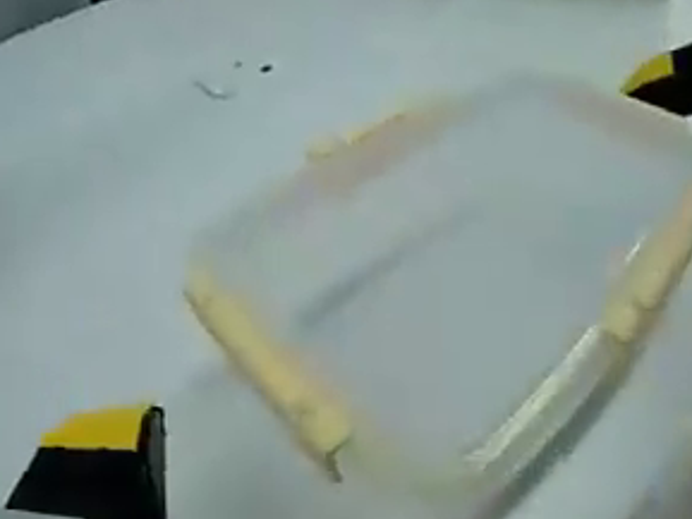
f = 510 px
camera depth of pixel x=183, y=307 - 9.0 inches
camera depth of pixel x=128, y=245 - 10.4 inches
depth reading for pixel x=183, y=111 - 15.0 inches
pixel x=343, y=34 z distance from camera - 18.9 inches
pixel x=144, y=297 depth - 9.2 inches
